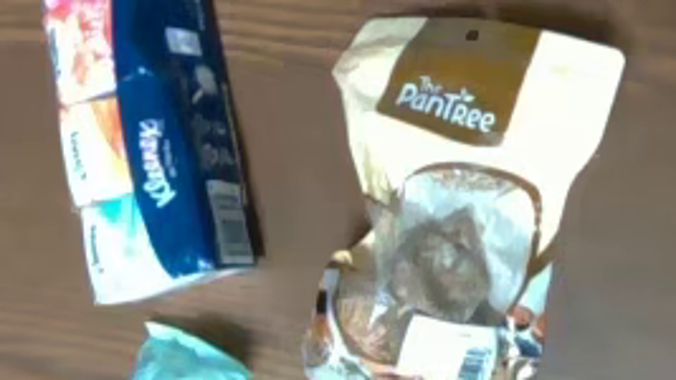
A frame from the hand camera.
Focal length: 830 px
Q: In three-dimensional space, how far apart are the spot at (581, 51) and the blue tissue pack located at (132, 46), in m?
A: Best guess: 0.233 meters.
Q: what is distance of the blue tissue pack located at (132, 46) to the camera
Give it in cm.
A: Somewhere near 45.6 centimeters.
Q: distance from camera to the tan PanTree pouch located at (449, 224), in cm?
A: Close to 43.0 centimeters.
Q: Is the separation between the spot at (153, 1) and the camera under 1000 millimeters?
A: Yes.
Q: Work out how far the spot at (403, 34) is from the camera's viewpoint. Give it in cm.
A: About 44.1 centimeters from the camera.
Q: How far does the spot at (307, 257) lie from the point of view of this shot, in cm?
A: It's about 48.0 centimeters away.
